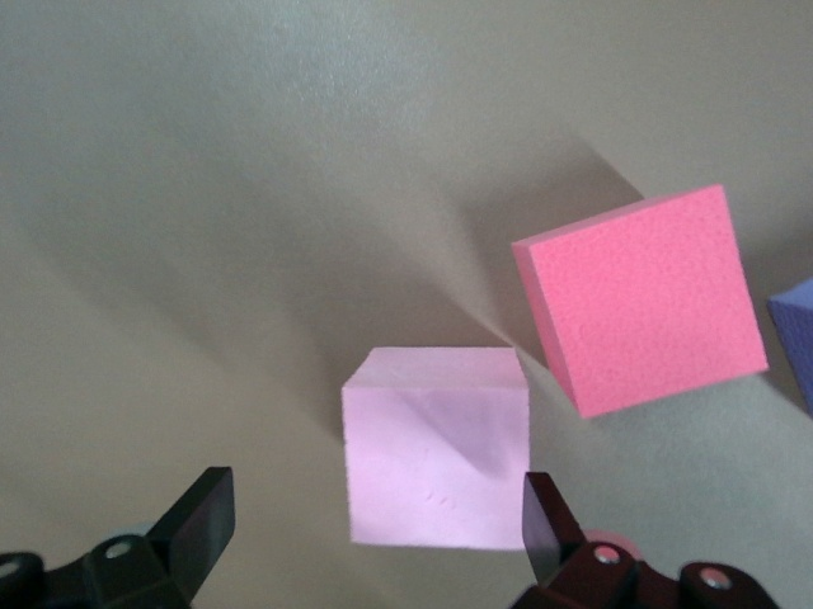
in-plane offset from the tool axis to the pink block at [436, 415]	1.9 cm right, then 2.7 cm up
